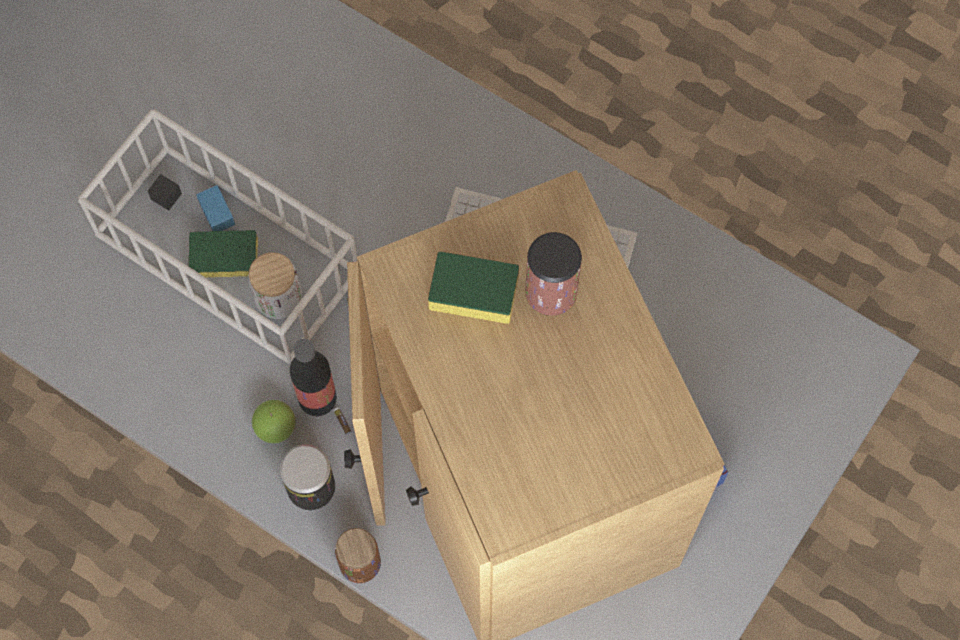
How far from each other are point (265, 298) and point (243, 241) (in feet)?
0.467

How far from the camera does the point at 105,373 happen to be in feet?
9.439

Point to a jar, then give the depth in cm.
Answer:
[274,285], 281.2 cm

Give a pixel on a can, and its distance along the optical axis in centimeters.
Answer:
(307, 477), 270.5 centimeters

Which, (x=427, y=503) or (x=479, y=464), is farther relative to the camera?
(x=427, y=503)

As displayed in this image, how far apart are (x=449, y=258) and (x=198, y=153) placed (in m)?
0.830

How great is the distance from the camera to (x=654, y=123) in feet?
12.910

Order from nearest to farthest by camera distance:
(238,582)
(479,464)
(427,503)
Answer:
(479,464)
(427,503)
(238,582)

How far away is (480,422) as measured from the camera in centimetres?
228.1

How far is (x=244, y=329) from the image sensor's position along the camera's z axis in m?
2.888

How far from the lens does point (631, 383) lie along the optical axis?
229.8cm

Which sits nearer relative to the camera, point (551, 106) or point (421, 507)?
point (421, 507)

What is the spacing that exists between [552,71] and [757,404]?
52.44 inches

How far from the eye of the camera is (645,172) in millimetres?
3896

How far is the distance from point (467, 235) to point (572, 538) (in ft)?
1.348

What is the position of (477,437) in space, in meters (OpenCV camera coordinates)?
(-0.003, 0.145, 2.274)

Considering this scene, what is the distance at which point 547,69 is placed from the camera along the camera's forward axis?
3980 mm

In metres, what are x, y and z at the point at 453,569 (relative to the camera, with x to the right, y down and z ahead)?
(-0.038, 0.357, 2.643)

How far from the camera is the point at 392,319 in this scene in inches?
91.65
